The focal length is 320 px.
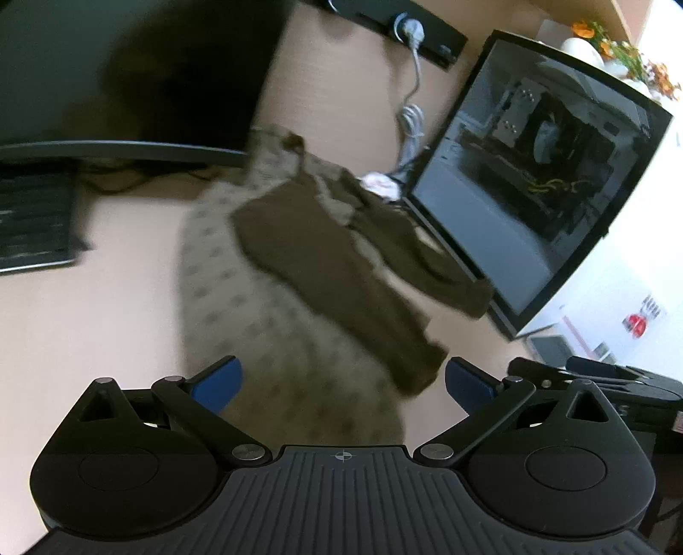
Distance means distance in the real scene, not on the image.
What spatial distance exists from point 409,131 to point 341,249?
0.35 m

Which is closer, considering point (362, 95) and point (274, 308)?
point (274, 308)

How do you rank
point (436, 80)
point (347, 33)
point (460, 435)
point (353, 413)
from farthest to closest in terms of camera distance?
point (436, 80)
point (347, 33)
point (353, 413)
point (460, 435)

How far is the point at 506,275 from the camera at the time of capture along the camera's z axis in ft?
1.40

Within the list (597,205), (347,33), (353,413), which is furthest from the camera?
(347,33)

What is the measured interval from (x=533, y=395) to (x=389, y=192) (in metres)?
0.51

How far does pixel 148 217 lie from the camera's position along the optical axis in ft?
0.98

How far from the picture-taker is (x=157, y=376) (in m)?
0.19

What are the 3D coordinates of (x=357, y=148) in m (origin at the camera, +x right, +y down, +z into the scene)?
(0.023, -0.246, 0.519)

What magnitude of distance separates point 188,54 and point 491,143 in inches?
17.75

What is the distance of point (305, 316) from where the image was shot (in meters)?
0.26

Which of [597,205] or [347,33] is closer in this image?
[597,205]

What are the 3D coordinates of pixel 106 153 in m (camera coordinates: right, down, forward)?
(-0.220, -0.126, 0.214)

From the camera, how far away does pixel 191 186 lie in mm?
370

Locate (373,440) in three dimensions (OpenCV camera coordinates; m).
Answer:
(0.022, 0.111, 0.215)

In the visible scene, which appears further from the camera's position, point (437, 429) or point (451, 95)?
point (451, 95)

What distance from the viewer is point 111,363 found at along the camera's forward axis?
0.595 feet

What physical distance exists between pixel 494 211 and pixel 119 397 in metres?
0.50

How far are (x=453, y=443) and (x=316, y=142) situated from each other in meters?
0.51

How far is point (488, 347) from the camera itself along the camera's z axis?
374 millimetres

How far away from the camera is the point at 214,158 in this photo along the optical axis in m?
0.26

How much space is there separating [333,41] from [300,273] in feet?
1.23

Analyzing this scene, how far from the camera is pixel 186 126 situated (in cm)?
23.5
